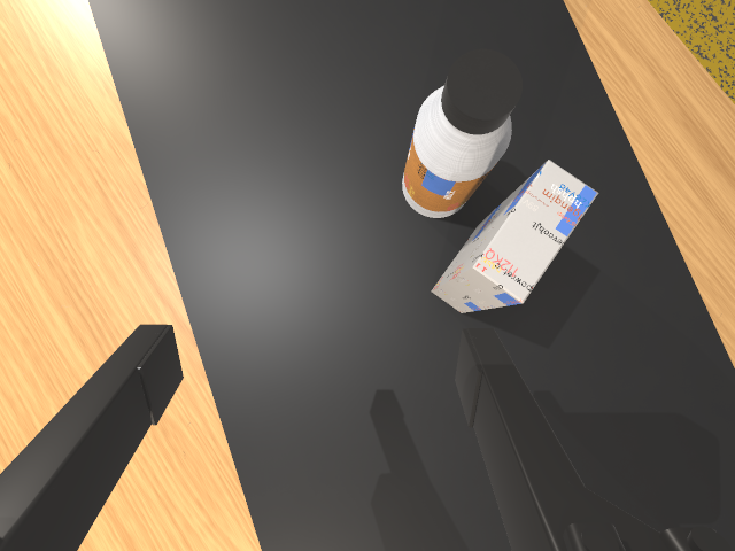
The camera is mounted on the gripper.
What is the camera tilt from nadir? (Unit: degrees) 7 deg
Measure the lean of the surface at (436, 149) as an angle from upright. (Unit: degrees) 23 deg
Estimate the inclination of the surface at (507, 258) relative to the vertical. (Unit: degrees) 90 deg
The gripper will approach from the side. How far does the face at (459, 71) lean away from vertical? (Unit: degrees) 90 deg
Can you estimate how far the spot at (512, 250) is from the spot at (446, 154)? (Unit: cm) 6 centimetres
